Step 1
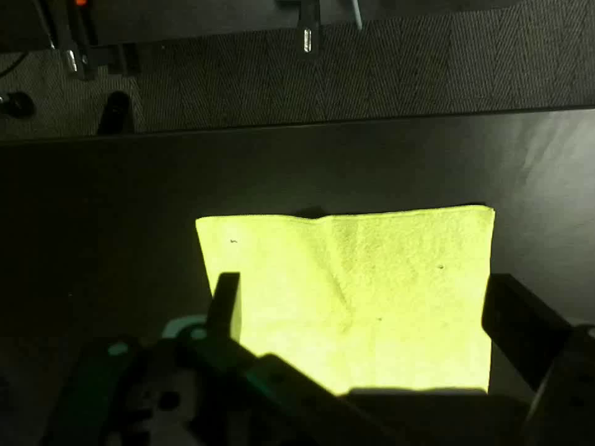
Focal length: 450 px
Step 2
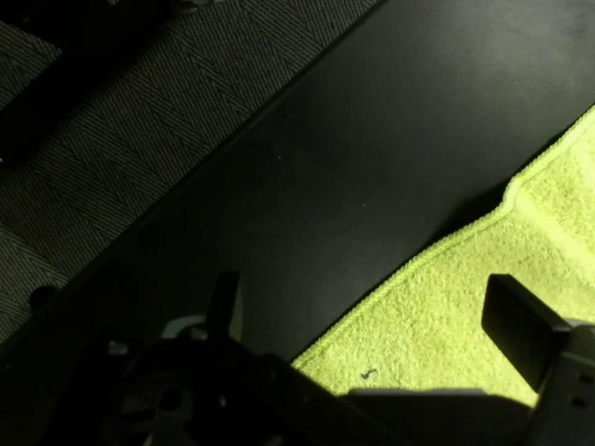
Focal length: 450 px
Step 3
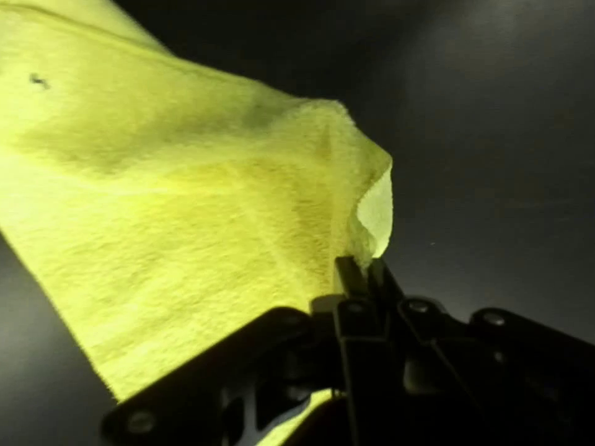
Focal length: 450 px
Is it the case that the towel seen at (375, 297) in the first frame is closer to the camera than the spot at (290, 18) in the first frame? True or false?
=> False
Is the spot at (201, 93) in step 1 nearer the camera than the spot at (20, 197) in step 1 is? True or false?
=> False
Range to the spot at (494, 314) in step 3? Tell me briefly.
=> Approximately 12.5 centimeters.
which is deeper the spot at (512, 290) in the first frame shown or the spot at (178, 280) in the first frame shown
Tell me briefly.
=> The spot at (178, 280) in the first frame shown.
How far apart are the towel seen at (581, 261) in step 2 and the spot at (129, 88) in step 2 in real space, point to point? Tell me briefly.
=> Around 83.1 centimeters, point to point.
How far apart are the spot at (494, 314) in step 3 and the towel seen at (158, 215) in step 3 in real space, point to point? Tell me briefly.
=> That's roughly 18.0 centimeters.
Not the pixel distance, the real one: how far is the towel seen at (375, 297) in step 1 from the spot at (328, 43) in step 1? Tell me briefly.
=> Approximately 79.3 centimeters.
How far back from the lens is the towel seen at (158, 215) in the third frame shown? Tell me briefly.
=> Close to 24.7 centimeters.
